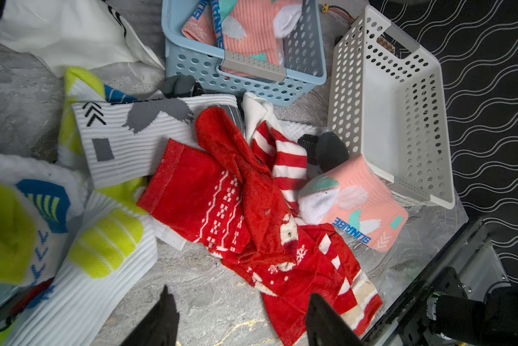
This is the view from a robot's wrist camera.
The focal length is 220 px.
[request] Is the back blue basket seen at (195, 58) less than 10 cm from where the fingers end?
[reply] No.
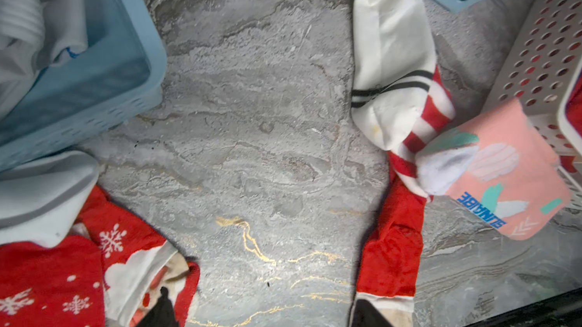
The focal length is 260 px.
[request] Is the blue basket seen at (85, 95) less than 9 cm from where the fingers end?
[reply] No.
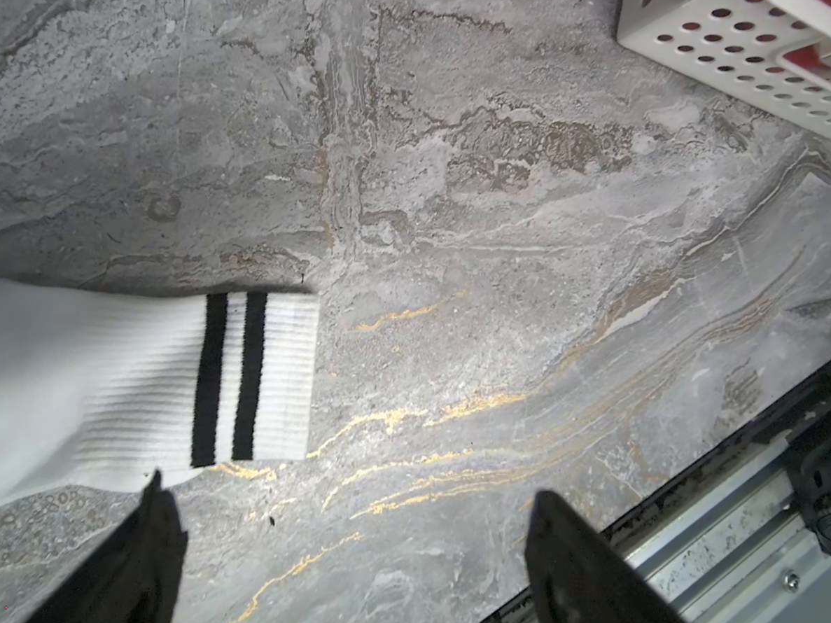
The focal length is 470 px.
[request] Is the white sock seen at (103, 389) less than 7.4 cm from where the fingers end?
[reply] No.
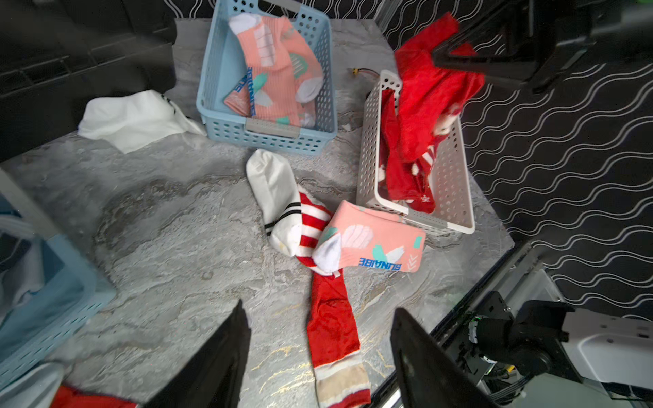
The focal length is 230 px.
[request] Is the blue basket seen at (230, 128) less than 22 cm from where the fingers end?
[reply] No.
